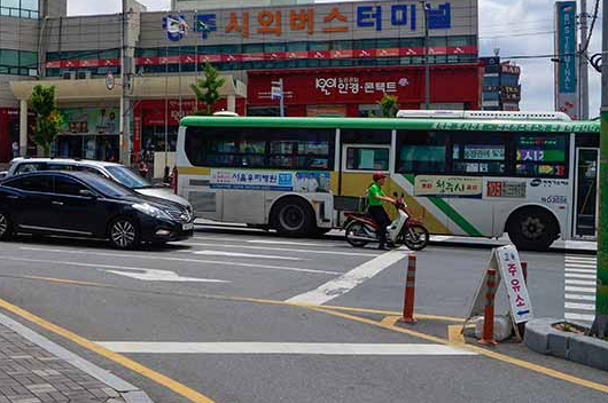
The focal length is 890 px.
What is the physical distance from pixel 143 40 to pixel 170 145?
9131 millimetres

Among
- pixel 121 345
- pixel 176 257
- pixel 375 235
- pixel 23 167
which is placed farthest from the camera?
pixel 23 167

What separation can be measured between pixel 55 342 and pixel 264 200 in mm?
14291

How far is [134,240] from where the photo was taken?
17.3 meters

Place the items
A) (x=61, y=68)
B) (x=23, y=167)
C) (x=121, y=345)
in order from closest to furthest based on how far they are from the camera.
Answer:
(x=121, y=345), (x=23, y=167), (x=61, y=68)

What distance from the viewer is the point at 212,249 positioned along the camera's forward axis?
1828 centimetres

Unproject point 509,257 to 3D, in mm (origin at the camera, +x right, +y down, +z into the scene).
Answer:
(2356, 631, 10603)

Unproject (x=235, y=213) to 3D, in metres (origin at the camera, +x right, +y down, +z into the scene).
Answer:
(-1.76, 0.31, 22.76)

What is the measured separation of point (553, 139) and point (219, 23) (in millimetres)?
39720

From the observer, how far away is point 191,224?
728 inches

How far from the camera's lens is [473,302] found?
35.6ft

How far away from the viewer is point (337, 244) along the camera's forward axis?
20.9 m

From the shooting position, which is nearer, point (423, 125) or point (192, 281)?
point (192, 281)

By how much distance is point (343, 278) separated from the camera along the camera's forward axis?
14.7m

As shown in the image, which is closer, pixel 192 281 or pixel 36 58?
pixel 192 281

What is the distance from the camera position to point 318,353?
8.91 m

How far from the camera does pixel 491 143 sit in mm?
21380

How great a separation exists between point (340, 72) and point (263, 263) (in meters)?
39.3

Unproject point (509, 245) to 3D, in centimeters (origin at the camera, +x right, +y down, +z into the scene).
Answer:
(249, 53, 1119)

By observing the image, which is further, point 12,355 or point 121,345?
point 121,345

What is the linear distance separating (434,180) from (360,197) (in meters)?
1.81

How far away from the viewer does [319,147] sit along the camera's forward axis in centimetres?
2232

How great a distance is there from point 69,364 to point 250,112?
159 feet
